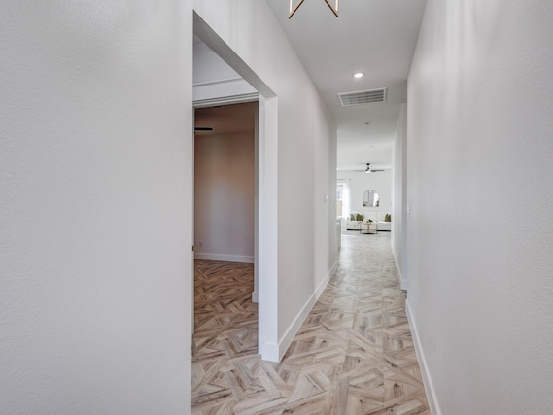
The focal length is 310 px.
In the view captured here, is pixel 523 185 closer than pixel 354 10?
Yes

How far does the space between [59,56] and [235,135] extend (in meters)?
5.69

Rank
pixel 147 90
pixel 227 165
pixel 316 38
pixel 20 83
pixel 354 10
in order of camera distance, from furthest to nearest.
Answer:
pixel 227 165
pixel 316 38
pixel 354 10
pixel 147 90
pixel 20 83

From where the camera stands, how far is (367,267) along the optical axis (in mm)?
5596

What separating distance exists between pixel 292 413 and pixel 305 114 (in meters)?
2.60

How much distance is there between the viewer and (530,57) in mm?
679

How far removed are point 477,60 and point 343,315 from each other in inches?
109

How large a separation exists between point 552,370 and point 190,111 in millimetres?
1330

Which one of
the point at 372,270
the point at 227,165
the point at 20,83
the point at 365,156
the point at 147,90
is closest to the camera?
the point at 20,83

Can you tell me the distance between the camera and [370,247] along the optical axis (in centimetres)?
816

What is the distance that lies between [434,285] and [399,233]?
3449 mm

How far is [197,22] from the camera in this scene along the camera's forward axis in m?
1.38

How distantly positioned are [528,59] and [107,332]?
1277 mm

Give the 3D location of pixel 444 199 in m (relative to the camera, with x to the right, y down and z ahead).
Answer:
(0.84, -0.04, 1.55)

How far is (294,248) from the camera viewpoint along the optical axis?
2835mm

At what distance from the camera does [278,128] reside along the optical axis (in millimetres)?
2350

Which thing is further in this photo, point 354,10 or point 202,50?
point 202,50

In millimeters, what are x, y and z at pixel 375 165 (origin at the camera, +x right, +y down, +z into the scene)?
(3859, -1625, 12071)

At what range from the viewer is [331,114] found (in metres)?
4.80

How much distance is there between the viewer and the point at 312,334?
2820 mm

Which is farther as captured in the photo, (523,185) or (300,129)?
(300,129)

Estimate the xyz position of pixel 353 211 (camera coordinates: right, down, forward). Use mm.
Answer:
(3526, 178, 14245)

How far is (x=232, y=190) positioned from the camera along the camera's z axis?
640cm
